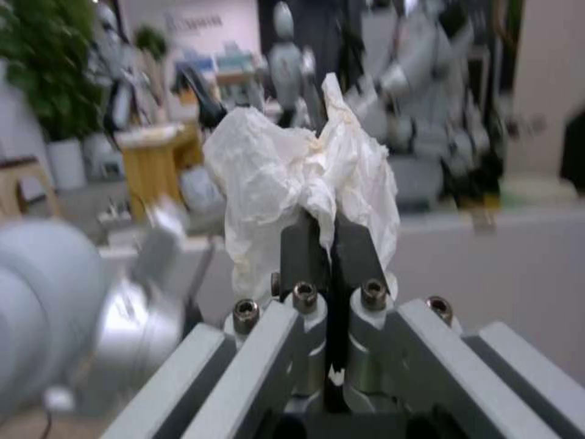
In the actual world, pixel (x=495, y=67) is how far from pixel (x=400, y=106)? A rough figure will do. Write numbers in words.
Answer: One hundred sixty-one centimetres
Checking: how far is pixel (x=400, y=106) from my camera right now? A rough figure will do. Write numbers in words.
Answer: Ninety-seven centimetres
How far off is pixel (x=46, y=150) from whoever took this picture? A rough figure will do. Write numbers in words.
Answer: Two hundred ninety-seven centimetres
Identify whichever of pixel (x=102, y=24) and pixel (x=412, y=156) lies farther from the camera.
Answer: Pixel (x=102, y=24)
